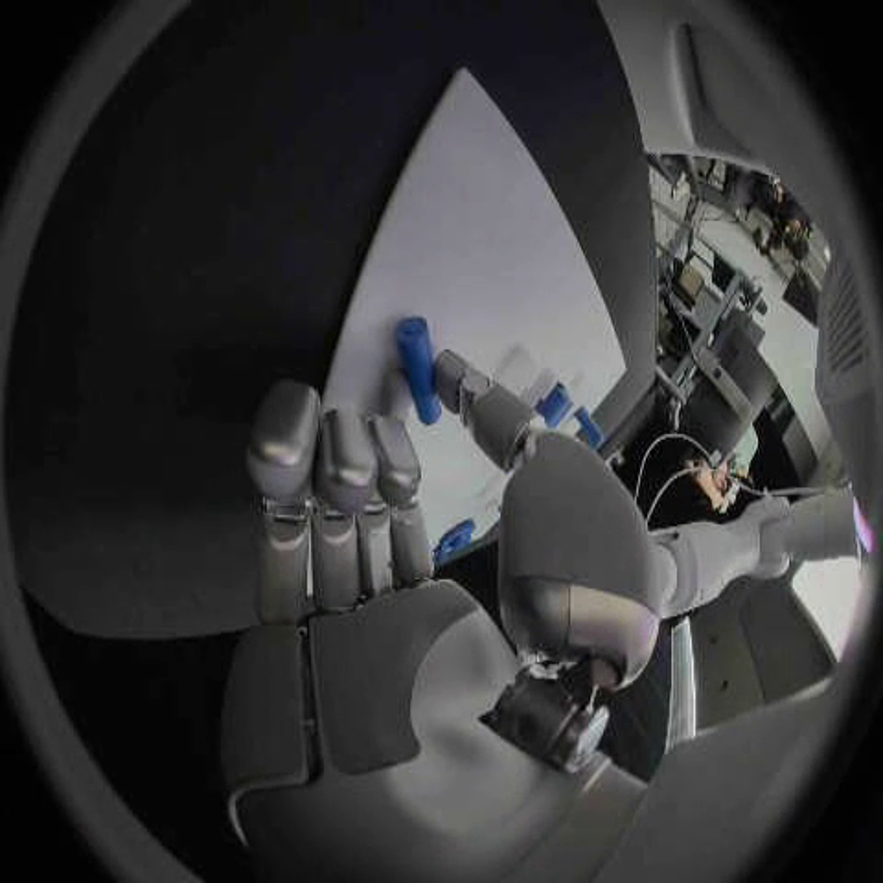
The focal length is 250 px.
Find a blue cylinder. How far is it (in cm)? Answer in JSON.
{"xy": [412, 335], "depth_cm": 10.4}
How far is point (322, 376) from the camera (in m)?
0.111
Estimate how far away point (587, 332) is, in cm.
18.9
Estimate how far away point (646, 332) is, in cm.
27.1
